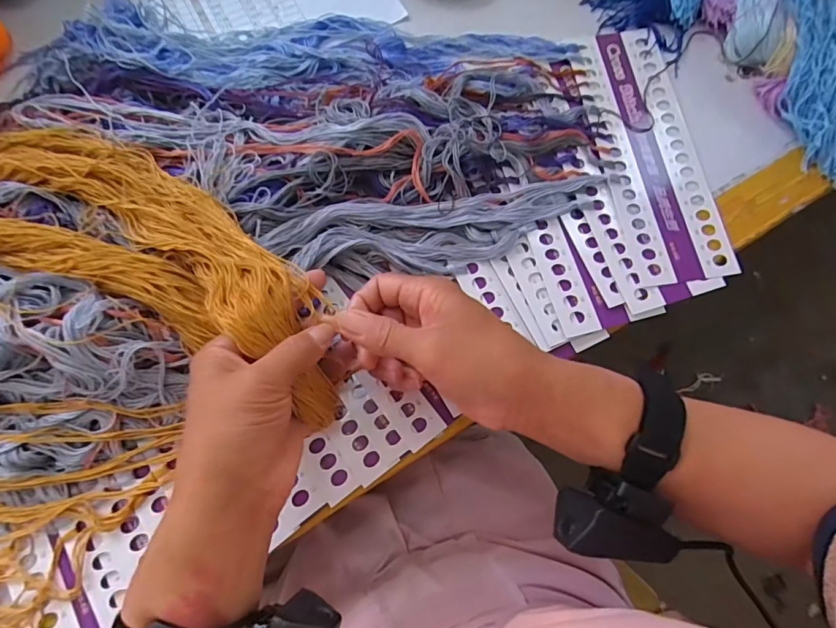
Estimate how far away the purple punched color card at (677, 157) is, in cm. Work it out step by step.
Endpoints: (616, 34), (709, 279)
Real size ≈ 22.3 cm
Size in the image = √((709 − 616)² + (279 − 34)²) = 262 px
Focal length ≈ 470 px
Distance = focal length × real size / size in the image = 470 × 22.3 / 262 = 40.0 cm
